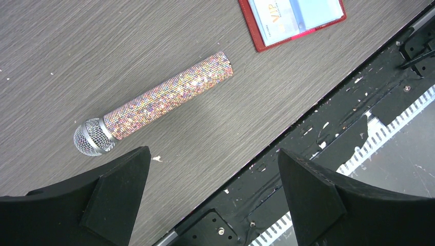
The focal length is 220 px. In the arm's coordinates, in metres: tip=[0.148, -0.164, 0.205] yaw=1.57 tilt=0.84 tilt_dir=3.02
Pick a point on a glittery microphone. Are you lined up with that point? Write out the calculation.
Glittery microphone: at (169, 97)
Spot straight below the gripper: (198, 130)
Offset right in the picture ≈ -0.040 m
Offset up in the picture ≈ 0.047 m
Picture right, in the arm's axes = (cos(yaw), sin(yaw)) = (cos(1.57), sin(1.57)) = (0.001, 1.000)
Picture up, in the arm's axes = (-sin(yaw), cos(yaw)) = (-1.000, 0.001)
Move = offset right * picture right + offset up * picture up = -0.040 * (0.001, 1.000) + 0.047 * (-1.000, 0.001) = (-0.047, -0.040) m
Goal = tip + move = (0.148, -0.164) + (-0.047, -0.040) = (0.101, -0.204) m
Distance to move = sqrt((-0.047)^2 + (-0.040)^2) = 0.062 m
Lined up (within 0.02 m)? 0.062 >= 0.02, so no
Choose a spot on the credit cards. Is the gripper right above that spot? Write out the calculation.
Credit cards: at (277, 15)
Spot straight below the gripper: (198, 130)
Offset right in the picture ≈ 0.119 m
Offset up in the picture ≈ 0.175 m
Picture right, in the arm's axes = (cos(yaw), sin(yaw)) = (cos(1.57), sin(1.57)) = (0.001, 1.000)
Picture up, in the arm's axes = (-sin(yaw), cos(yaw)) = (-1.000, 0.001)
Move = offset right * picture right + offset up * picture up = 0.119 * (0.001, 1.000) + 0.175 * (-1.000, 0.001) = (-0.175, 0.119) m
Goal = tip + move = (0.148, -0.164) + (-0.175, 0.119) = (-0.027, -0.045) m
Distance to move = sqrt((-0.175)^2 + 0.119^2) = 0.212 m
Lined up (within 0.02 m)? 0.212 >= 0.02, so no
